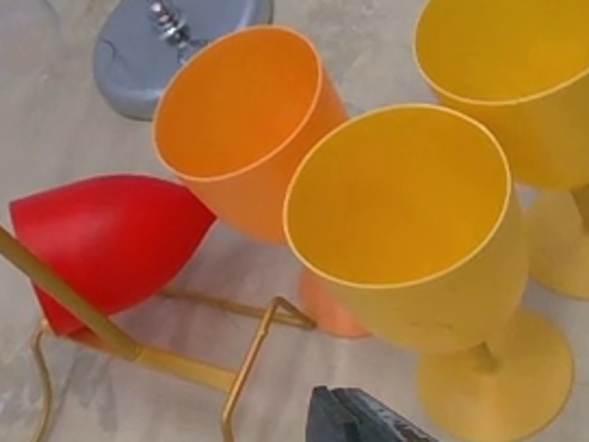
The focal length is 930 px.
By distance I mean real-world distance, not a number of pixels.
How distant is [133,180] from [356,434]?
41.5 cm

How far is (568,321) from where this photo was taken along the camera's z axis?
0.481 meters

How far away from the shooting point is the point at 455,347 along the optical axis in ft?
1.247

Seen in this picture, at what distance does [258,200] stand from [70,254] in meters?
0.138

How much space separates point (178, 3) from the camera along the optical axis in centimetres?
70.9

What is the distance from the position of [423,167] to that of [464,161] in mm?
20

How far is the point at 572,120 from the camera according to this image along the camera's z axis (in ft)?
1.199

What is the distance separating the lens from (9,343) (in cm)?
61.9

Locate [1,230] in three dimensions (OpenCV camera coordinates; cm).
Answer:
(-13.5, 0.4, 41.2)

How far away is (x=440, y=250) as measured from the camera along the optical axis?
415 mm

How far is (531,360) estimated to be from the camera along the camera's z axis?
0.473m

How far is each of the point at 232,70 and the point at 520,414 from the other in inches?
8.36

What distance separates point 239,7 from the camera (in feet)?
2.231

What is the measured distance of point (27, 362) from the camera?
0.602 m

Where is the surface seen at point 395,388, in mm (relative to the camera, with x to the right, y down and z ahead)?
(50, 88, 498)

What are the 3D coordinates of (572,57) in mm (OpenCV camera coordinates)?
(115, -69, 421)

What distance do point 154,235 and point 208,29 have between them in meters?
0.227
